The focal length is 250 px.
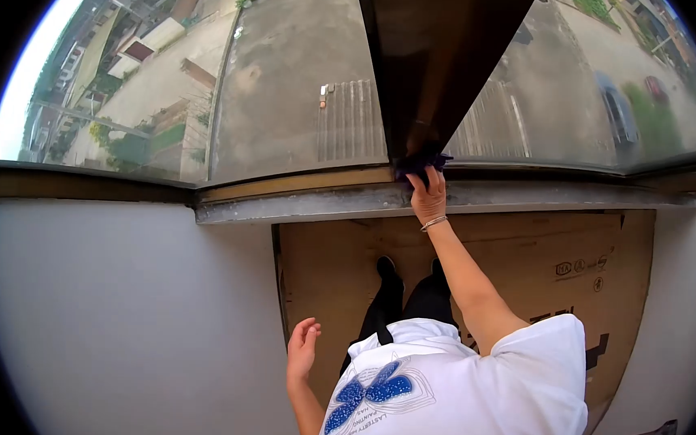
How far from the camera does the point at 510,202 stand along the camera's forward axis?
632mm

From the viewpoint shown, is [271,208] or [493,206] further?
[271,208]

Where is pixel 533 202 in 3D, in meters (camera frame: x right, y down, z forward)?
(0.573, -0.054, 0.620)

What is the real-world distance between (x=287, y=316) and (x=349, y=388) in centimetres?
121.1

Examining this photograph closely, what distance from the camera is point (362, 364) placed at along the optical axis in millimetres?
402

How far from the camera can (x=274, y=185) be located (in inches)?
29.03

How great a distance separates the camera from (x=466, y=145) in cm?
419.7

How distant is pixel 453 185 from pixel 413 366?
516mm

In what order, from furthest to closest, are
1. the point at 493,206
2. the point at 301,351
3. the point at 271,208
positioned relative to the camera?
the point at 271,208 → the point at 493,206 → the point at 301,351

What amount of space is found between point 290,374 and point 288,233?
1.10 m

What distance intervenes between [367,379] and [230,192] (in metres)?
0.70

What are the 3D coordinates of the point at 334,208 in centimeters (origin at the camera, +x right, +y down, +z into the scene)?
(-3.9, -2.5, 72.0)

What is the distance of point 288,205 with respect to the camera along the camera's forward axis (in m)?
0.73

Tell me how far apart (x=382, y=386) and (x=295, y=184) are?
1.924 feet

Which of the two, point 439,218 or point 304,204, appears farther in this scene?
point 304,204

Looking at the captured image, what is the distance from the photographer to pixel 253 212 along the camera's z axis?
0.76m

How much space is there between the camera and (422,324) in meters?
0.50

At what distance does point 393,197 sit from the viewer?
68.8cm

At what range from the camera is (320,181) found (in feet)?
2.33

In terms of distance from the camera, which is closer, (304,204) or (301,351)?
(301,351)

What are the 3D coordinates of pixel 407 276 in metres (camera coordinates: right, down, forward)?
(0.335, 0.331, 1.347)

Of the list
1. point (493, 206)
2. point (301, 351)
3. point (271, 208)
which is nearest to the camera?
point (301, 351)

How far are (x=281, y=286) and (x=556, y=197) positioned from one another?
57.40 inches
